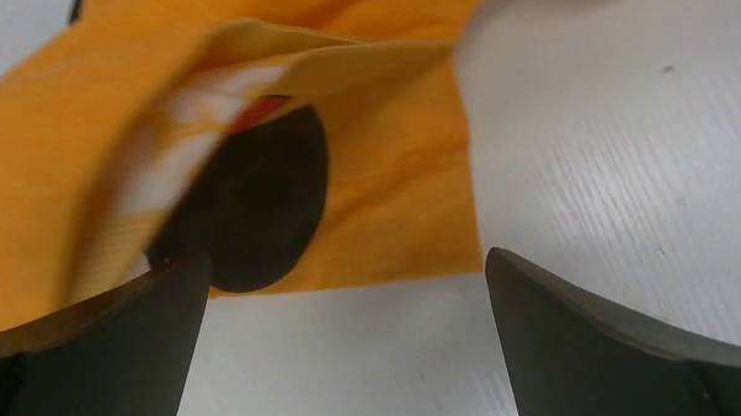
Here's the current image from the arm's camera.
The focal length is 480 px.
Robot, is the cloth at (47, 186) under 39 mm from your finger tips?
Answer: No
